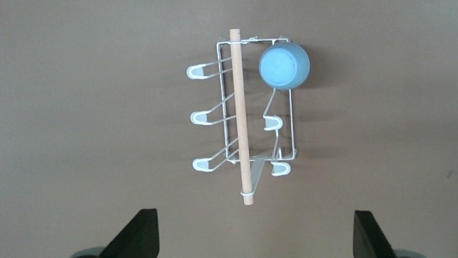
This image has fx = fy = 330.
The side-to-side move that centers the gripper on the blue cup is 21 mm to the right.
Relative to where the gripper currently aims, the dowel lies 45 mm to the left and 132 mm up.
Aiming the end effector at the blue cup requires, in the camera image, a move up.
